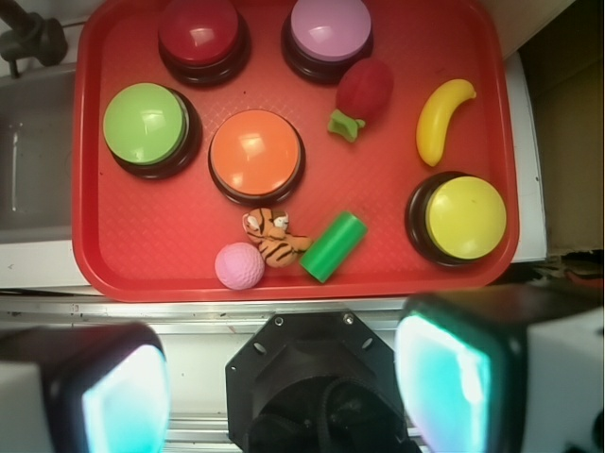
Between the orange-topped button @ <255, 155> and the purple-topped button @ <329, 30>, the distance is 127 mm.
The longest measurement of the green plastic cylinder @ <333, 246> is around 62 mm.
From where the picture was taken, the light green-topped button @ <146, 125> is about 258 mm away.
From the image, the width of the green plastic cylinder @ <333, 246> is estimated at 28 mm.
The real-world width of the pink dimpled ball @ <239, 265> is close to 40 mm.
